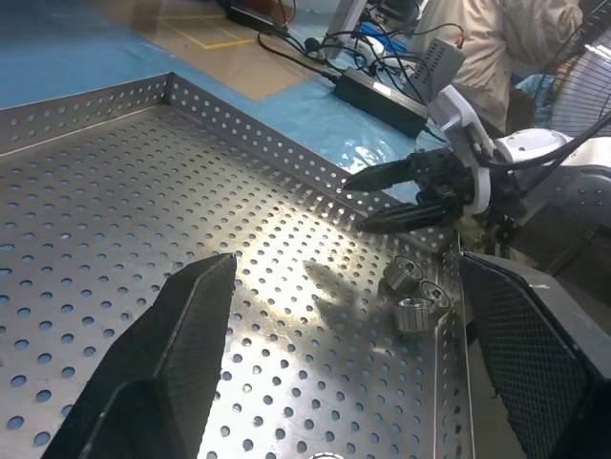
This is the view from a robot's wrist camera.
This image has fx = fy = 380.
The distance from the camera to point x=291, y=443 is 21.3 cm.
Comparing point x=277, y=397 with point x=363, y=288, the nearer to the camera is point x=277, y=397.
Point x=317, y=280 and point x=388, y=358 are 8.7 cm apart.
